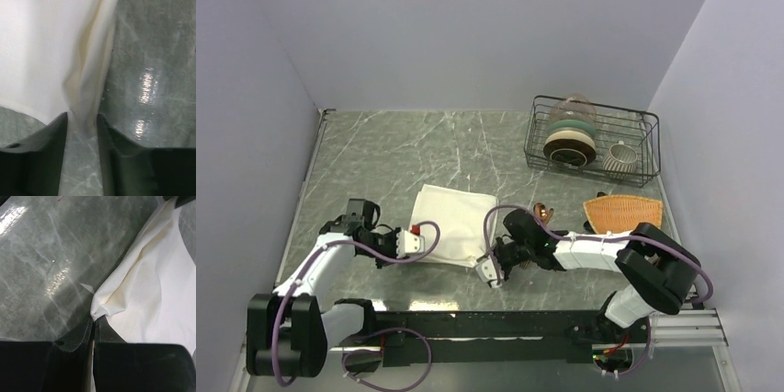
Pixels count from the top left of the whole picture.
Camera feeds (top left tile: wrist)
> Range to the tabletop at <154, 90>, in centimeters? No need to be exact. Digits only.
17
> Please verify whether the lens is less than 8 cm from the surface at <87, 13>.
No.
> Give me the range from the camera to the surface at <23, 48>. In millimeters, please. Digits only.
166
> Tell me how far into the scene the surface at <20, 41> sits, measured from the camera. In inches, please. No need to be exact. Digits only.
7
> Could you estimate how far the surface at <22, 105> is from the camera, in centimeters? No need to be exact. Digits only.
18
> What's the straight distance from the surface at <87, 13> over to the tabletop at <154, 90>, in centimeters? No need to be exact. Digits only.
10
